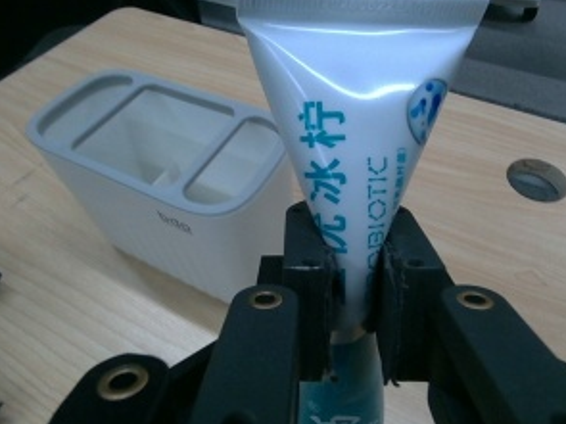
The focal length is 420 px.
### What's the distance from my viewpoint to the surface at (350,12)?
That's 7.3 cm.

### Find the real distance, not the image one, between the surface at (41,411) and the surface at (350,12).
They're about 28.9 cm apart.

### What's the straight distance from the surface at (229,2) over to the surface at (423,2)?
Just about 179.7 cm.

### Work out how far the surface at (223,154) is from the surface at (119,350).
Close to 14.7 cm.

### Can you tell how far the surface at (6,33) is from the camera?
The camera is 142.1 cm from the surface at (6,33).

